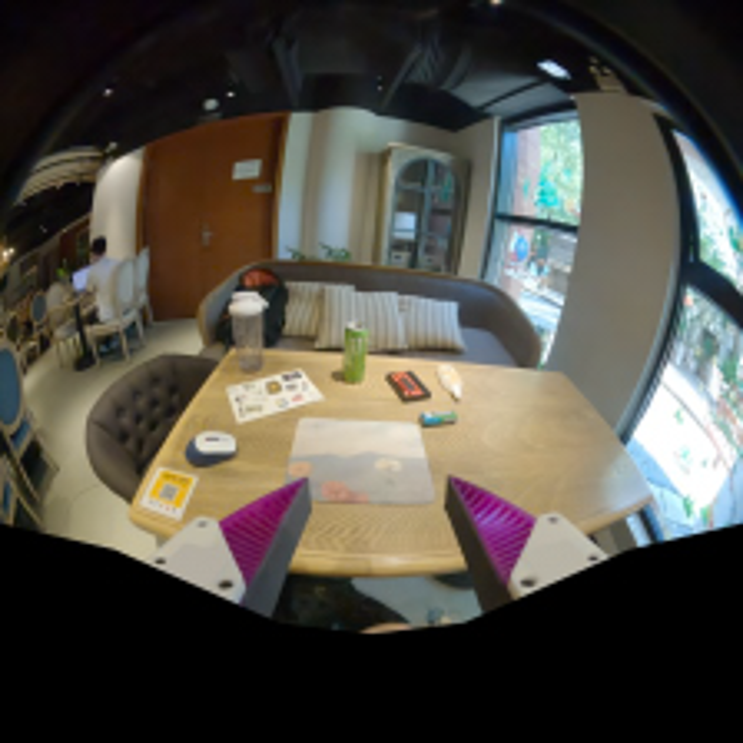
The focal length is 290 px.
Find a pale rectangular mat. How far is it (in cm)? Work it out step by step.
Pixel: (366, 459)
Edges: (290, 461), (426, 461)
Size in pixels = 426 - 290 = 136 px
Real size ≈ 25.8 cm
Distance from the camera = focal length × real size / size in pixels = 290 × 25.8 / 136 = 55.0 cm
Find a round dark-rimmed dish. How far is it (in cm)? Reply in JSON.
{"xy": [213, 446], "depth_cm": 47.3}
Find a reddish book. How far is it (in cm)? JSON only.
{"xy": [406, 386], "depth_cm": 74.1}
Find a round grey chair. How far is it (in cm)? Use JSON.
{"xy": [140, 412], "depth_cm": 73.3}
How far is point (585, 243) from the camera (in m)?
1.118
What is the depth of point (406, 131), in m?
2.357
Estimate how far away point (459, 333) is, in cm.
153.1
